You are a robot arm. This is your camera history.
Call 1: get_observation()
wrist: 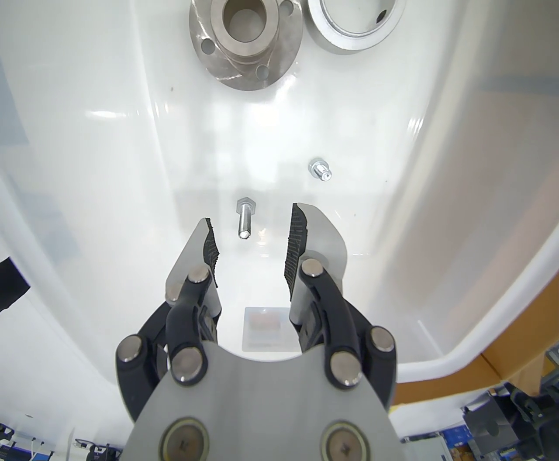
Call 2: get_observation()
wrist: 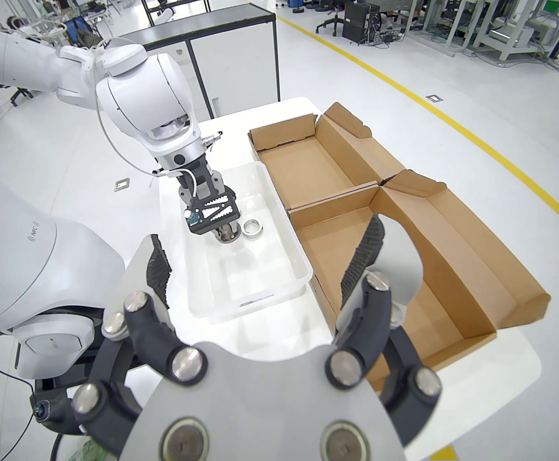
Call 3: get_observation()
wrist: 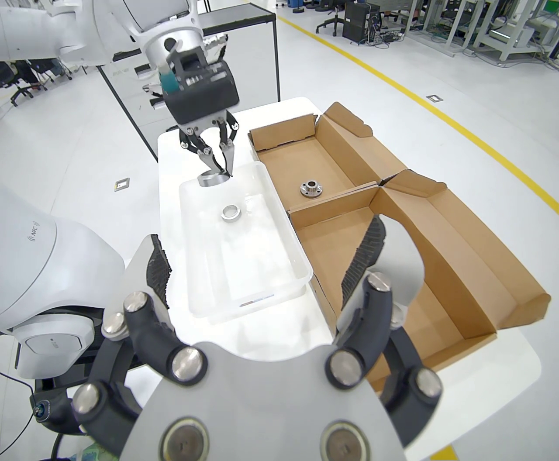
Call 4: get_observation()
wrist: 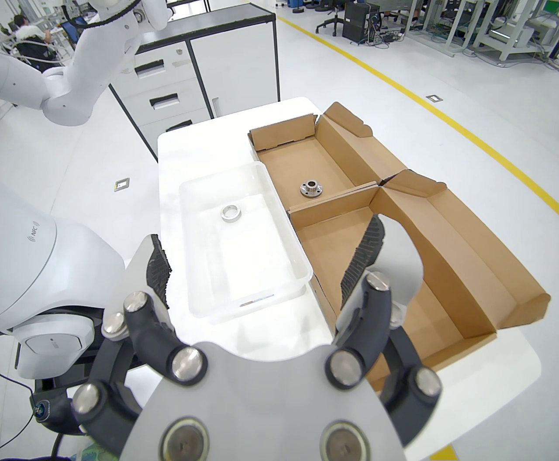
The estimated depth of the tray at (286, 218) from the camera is 15.3in.
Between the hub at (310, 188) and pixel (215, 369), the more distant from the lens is the hub at (310, 188).
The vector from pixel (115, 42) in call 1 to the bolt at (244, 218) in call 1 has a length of 4.8in.
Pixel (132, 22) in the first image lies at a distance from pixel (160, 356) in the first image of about 6.2in.
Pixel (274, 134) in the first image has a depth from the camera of 5.4in.
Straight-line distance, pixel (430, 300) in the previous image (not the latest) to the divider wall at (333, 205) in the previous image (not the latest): 10.0in.
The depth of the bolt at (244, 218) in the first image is 5.8in.
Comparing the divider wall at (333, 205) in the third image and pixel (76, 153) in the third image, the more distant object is pixel (76, 153) in the third image.
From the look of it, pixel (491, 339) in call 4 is 10.8in from the camera.
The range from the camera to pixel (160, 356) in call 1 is 2.7in.
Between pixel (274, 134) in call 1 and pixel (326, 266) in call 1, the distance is 3.6in.
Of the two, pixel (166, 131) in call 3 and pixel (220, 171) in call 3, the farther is pixel (166, 131) in call 3.
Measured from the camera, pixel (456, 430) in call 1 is 135.6in away.
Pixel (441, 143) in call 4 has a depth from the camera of 62.0in.
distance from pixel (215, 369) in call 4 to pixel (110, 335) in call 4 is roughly 1.8in
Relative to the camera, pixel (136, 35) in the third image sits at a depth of 9.1in.
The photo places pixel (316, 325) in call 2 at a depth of 14.5in.
